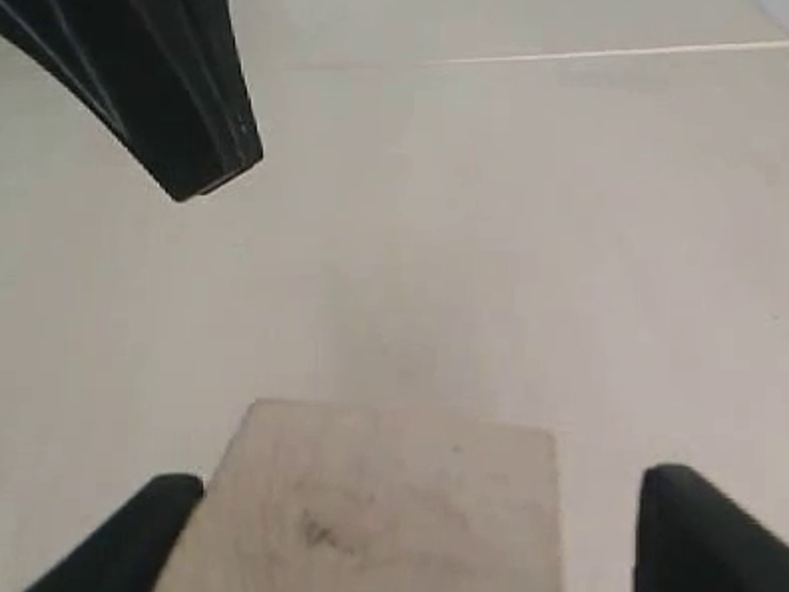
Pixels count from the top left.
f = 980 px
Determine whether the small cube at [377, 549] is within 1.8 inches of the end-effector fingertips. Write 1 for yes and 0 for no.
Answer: 1
